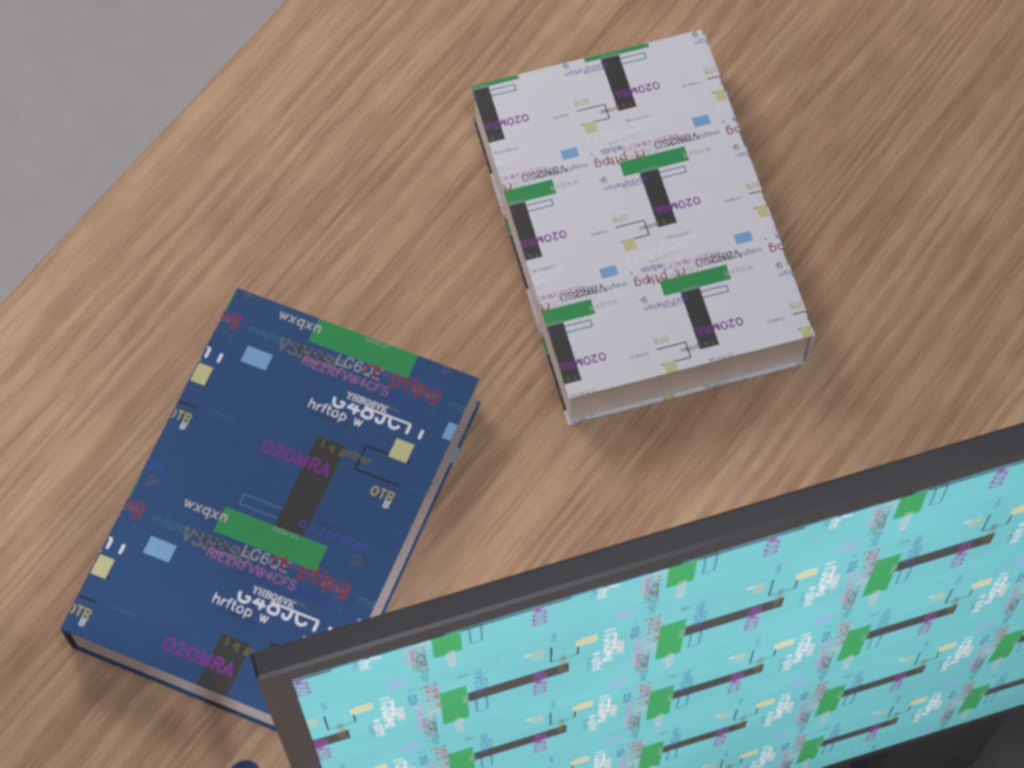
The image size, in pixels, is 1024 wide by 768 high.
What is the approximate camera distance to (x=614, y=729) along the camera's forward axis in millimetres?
773

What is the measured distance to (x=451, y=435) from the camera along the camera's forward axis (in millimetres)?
1125

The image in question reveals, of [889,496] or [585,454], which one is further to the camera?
[585,454]

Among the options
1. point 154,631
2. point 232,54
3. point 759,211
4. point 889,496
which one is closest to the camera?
point 889,496

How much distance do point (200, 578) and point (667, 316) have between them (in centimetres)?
26.6

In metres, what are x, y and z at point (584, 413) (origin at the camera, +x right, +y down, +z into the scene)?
(0.037, 0.015, 1.157)

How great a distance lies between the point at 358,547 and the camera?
1.102 metres

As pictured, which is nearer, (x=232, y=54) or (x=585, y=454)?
(x=585, y=454)

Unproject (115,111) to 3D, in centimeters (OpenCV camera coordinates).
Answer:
(-35.7, -24.5, 205.2)

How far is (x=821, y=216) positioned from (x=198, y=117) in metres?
0.340

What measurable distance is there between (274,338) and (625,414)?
0.182m

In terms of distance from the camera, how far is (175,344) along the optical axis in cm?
118.1

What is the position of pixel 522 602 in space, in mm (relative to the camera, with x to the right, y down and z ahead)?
(3, 60, 622)

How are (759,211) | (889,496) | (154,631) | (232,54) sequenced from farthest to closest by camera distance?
(232,54)
(759,211)
(154,631)
(889,496)

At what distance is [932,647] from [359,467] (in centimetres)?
38.8

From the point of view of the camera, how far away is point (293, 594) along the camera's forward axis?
1092mm

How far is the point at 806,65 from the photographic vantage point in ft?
4.087

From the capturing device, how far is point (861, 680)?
81.8 centimetres

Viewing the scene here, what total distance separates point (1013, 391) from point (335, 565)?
0.358 meters

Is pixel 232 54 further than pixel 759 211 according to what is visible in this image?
Yes

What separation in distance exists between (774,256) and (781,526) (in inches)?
21.31

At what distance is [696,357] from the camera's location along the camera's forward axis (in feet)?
3.732

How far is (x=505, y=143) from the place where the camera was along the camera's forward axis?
1.189 metres
